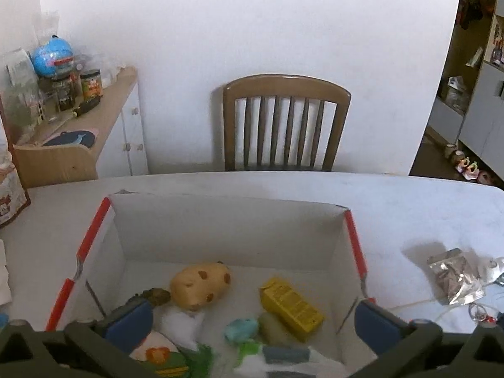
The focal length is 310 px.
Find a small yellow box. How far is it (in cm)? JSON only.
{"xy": [303, 319], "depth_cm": 31.8}
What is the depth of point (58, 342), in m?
0.075
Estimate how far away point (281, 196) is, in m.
0.519
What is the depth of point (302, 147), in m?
1.145
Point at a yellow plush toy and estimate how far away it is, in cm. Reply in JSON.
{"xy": [196, 287], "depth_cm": 31.8}
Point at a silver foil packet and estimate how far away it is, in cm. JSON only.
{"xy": [458, 279], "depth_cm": 36.9}
